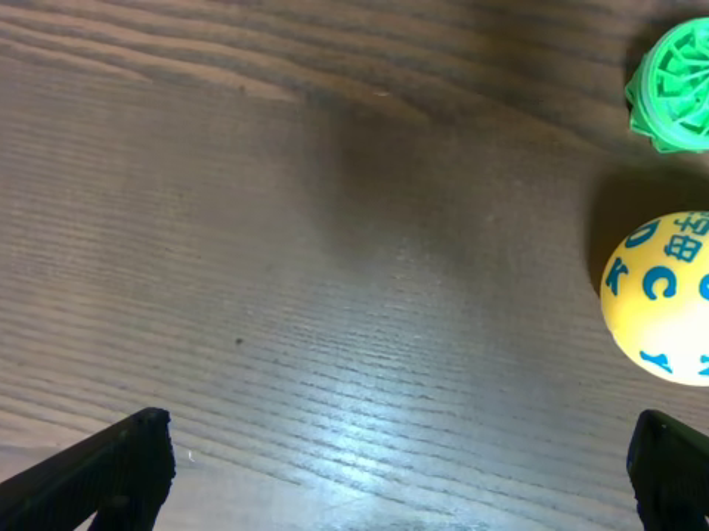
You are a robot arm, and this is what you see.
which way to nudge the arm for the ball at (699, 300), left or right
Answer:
right
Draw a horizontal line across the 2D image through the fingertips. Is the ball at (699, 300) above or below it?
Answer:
above
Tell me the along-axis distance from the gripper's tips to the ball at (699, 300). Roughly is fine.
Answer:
approx. 7 centimetres
